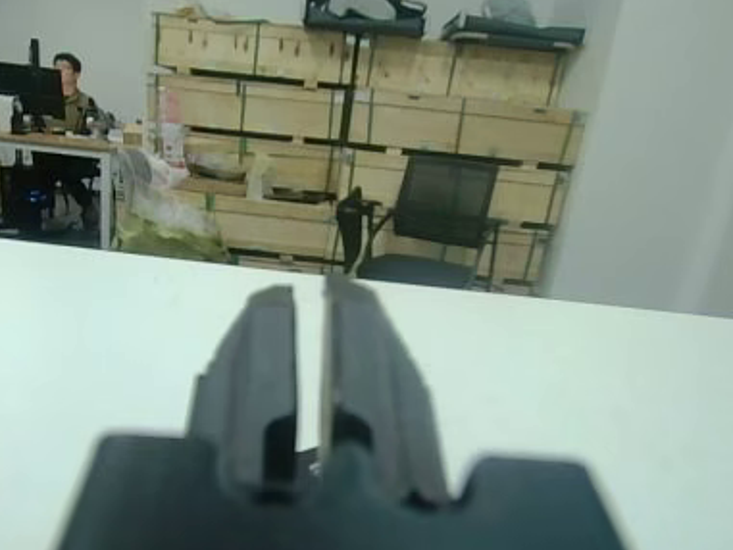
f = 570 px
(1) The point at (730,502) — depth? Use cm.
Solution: Around 31.8 centimetres.
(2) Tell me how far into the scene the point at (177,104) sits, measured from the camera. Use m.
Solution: Around 3.021 metres.
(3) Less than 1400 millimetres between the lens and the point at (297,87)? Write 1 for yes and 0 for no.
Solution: 0
